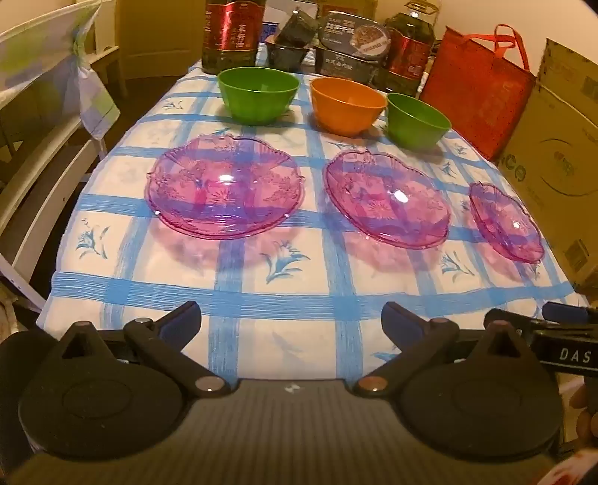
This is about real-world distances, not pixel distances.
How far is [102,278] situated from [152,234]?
0.076 meters

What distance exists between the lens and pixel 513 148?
1.692ft

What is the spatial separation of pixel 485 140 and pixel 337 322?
2.172 ft

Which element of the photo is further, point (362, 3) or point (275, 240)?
point (362, 3)

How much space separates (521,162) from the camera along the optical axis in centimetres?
48.9

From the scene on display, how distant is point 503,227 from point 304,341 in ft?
1.407

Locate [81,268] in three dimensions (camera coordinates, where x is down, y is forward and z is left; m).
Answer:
(0.035, 0.236, 0.226)

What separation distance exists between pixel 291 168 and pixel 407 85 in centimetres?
64.2

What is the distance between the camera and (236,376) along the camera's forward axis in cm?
20.6

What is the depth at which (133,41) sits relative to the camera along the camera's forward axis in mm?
1481

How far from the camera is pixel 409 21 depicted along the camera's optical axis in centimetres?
56.9

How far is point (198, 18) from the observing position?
4.693ft

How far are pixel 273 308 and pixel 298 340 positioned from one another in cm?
3.9

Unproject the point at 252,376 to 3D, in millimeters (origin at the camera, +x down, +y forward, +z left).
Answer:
(116, 209, 33)

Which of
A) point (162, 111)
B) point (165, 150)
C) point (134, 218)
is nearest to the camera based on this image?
point (134, 218)

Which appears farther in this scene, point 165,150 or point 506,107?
point 506,107

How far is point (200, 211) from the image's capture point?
314mm

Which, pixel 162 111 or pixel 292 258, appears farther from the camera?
pixel 162 111

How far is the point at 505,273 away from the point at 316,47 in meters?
0.747

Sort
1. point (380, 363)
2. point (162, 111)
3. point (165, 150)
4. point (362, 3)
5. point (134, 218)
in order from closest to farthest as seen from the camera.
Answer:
point (380, 363), point (134, 218), point (165, 150), point (162, 111), point (362, 3)

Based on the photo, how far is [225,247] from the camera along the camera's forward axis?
0.288 m

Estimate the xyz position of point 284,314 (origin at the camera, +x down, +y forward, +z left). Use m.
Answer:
(0.072, 0.250, 0.007)

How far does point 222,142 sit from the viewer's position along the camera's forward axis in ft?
1.168
